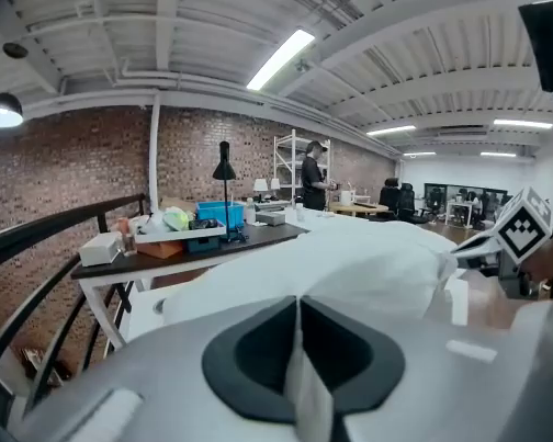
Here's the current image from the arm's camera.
**Question:** Give the depth of point x=312, y=195 relative to the camera. Measure in feet. Roughly is fine.
**Answer:** It's about 7 feet away.

**Question:** Which sits closer to the camera, point x=190, y=257 or point x=347, y=65, in this frame?
**Answer:** It looks like point x=190, y=257 is nearer.

**Question:** In terms of distance to the camera, which is greater: point x=178, y=223 or point x=222, y=69?
**Answer:** My answer is point x=222, y=69.

**Question:** Can you tell how far point x=257, y=67 is from the camera? Measure in feet. Roughly is fine.
**Answer:** Close to 7 feet.

**Question:** what is distance of point x=391, y=102 to the camera
Measure in feet. Roughly is fine.
**Answer:** It's about 7 feet away.

**Question:** Give the 3D distance separating point x=178, y=223 and point x=257, y=67. Measure in feet. Roughly is fine.
**Answer:** ~9 feet

**Question:** I want to know how far point x=312, y=195 is from point x=347, y=65. Measure in feet. Roughly is fine.
**Answer:** Approximately 7 feet.

